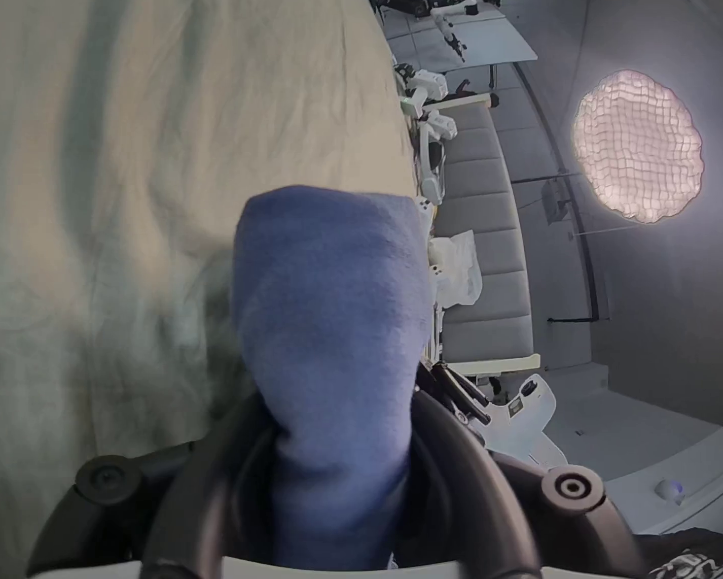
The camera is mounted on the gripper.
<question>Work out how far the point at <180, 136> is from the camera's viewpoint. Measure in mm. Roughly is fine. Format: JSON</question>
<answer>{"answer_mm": 87}</answer>
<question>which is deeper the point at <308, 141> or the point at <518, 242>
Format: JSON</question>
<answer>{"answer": "point at <518, 242>"}</answer>
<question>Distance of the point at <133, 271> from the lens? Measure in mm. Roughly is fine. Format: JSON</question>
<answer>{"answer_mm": 73}</answer>
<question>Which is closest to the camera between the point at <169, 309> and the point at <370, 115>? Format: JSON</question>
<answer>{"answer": "point at <169, 309>"}</answer>
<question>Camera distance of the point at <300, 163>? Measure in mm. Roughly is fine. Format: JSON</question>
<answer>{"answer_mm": 181}</answer>
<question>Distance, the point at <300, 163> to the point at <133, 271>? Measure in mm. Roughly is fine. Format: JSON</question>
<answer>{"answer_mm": 140}</answer>
